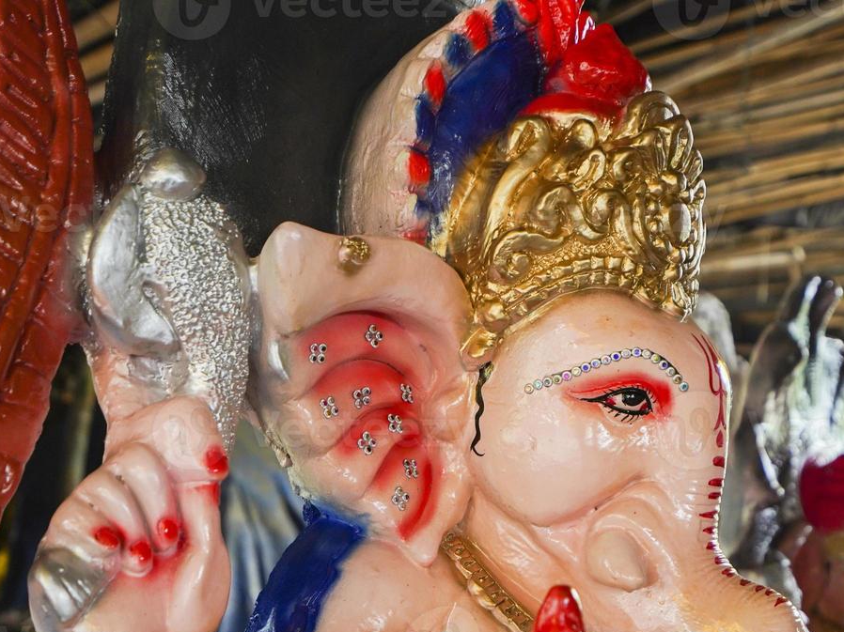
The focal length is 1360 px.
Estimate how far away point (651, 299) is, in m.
0.879
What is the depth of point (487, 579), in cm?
86.8
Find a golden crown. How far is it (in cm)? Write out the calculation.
Position in the image: (579, 214)
Edge pixels: (451, 264), (700, 164)
Apparent span = sqrt((700 - 451)^2 + (264 - 164)^2) = 268 px
True span ≈ 17.1 cm
Distance = focal length * true span / apparent span = 1360 * 17.1 / 268 = 86.8 cm
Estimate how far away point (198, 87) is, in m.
0.792
